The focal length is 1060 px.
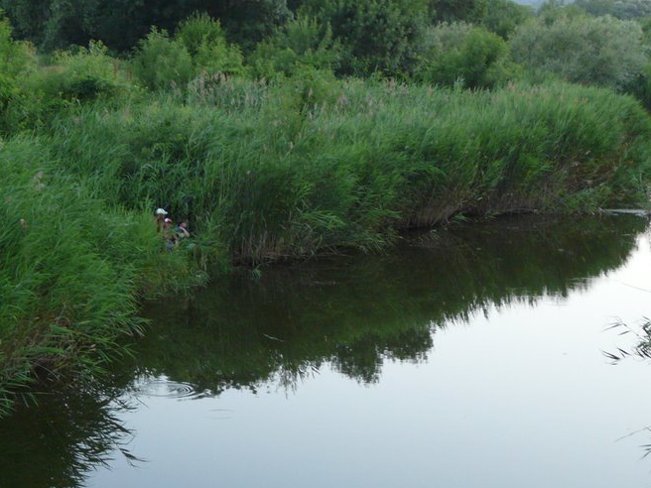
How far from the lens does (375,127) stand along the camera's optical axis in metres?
11.7

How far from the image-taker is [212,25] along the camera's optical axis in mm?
19709

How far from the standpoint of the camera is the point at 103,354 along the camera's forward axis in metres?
7.16

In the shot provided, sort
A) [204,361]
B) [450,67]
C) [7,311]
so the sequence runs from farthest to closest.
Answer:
[450,67], [204,361], [7,311]

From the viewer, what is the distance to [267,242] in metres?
10.2

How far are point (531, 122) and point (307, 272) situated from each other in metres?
4.75

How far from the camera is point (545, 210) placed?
45.2ft

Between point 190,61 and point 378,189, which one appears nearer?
point 378,189

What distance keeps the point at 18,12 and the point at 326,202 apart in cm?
1987

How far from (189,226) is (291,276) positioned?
1.03 metres

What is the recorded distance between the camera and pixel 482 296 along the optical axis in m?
9.59

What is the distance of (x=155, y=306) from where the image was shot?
8641mm

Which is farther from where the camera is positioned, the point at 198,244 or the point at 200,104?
the point at 200,104

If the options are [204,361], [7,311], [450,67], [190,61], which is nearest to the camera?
[7,311]

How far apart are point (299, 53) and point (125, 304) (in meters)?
11.3

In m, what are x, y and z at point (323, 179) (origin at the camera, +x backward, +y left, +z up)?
(-10.36, 0.02, 0.63)

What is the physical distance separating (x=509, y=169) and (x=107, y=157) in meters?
5.53

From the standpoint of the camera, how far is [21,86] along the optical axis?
10420 mm

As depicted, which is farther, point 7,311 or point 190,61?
point 190,61

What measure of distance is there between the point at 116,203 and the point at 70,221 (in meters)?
1.98

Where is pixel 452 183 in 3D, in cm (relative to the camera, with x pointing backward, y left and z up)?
(-1218, -145, 69)

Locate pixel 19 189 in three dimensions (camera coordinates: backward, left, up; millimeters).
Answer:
(-6722, 1884, 331)

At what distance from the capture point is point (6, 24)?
41.0 feet
